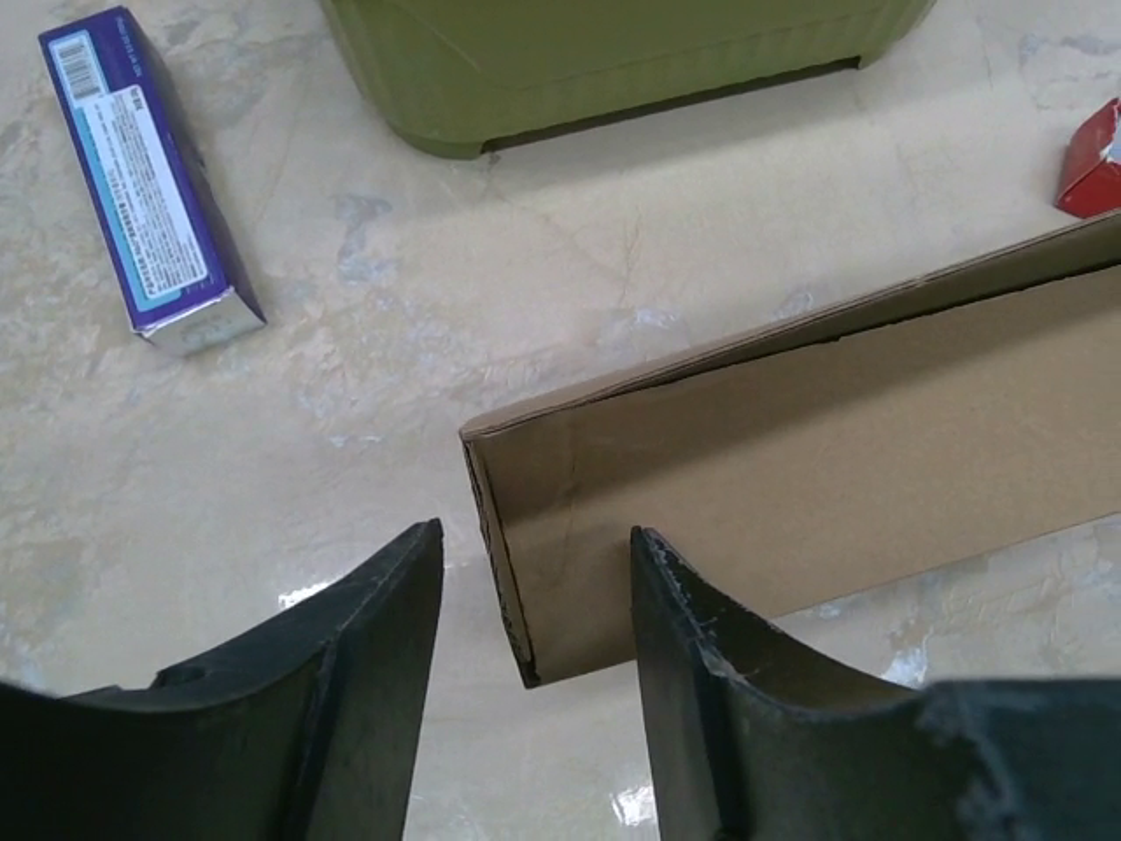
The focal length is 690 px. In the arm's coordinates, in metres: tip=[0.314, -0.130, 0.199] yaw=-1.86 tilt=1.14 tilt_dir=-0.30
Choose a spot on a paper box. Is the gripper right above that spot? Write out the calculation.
Paper box: at (913, 428)
Spot straight below the gripper: (545, 593)
Error right in the picture ≈ 0.095 m
Error up in the picture ≈ 0.029 m
Picture right, in the arm's axes = (cos(yaw), sin(yaw)) = (cos(-1.86), sin(-1.86)) = (-0.285, -0.958)
Picture up, in the arm's axes = (-sin(yaw), cos(yaw)) = (0.958, -0.285)
Move = error right × picture right + error up × picture up = 0.095 × (-0.285, -0.958) + 0.029 × (0.958, -0.285) = (0.001, -0.099) m
Target = tip + move = (0.314, -0.130) + (0.001, -0.099) = (0.315, -0.229) m
Distance to move = √(0.001² + (-0.099)²) = 0.099 m
Lined up (within 0.02 m)? 0.099 ≥ 0.02, so no
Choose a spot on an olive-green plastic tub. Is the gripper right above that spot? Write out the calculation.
Olive-green plastic tub: at (461, 74)
Spot straight below the gripper: (545, 593)
Error right in the picture ≈ -0.039 m
Error up in the picture ≈ 0.228 m
Picture right, in the arm's axes = (cos(yaw), sin(yaw)) = (cos(-1.86), sin(-1.86)) = (-0.285, -0.958)
Picture up, in the arm's axes = (-sin(yaw), cos(yaw)) = (0.958, -0.285)
Move = error right × picture right + error up × picture up = -0.039 × (-0.285, -0.958) + 0.228 × (0.958, -0.285) = (0.230, -0.028) m
Target = tip + move = (0.314, -0.130) + (0.230, -0.028) = (0.544, -0.158) m
Distance to move = √(0.230² + (-0.028)²) = 0.232 m
Lined up (within 0.02 m)? 0.232 ≥ 0.02, so no
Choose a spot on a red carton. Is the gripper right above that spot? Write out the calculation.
Red carton: at (1092, 174)
Spot straight below the gripper: (545, 593)
Error right in the picture ≈ 0.293 m
Error up in the picture ≈ 0.217 m
Picture right, in the arm's axes = (cos(yaw), sin(yaw)) = (cos(-1.86), sin(-1.86)) = (-0.285, -0.958)
Picture up, in the arm's axes = (-sin(yaw), cos(yaw)) = (0.958, -0.285)
Move = error right × picture right + error up × picture up = 0.293 × (-0.285, -0.958) + 0.217 × (0.958, -0.285) = (0.124, -0.343) m
Target = tip + move = (0.314, -0.130) + (0.124, -0.343) = (0.438, -0.473) m
Distance to move = √(0.124² + (-0.343)²) = 0.365 m
Lined up (within 0.02 m)? 0.365 ≥ 0.02, so no
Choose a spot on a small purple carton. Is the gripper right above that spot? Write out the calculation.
Small purple carton: at (181, 272)
Spot straight below the gripper: (545, 593)
Error right in the picture ≈ -0.174 m
Error up in the picture ≈ 0.146 m
Picture right, in the arm's axes = (cos(yaw), sin(yaw)) = (cos(-1.86), sin(-1.86)) = (-0.285, -0.958)
Picture up, in the arm's axes = (-sin(yaw), cos(yaw)) = (0.958, -0.285)
Move = error right × picture right + error up × picture up = -0.174 × (-0.285, -0.958) + 0.146 × (0.958, -0.285) = (0.189, 0.125) m
Target = tip + move = (0.314, -0.130) + (0.189, 0.125) = (0.503, -0.005) m
Distance to move = √(0.189² + 0.125²) = 0.227 m
Lined up (within 0.02 m)? 0.227 ≥ 0.02, so no
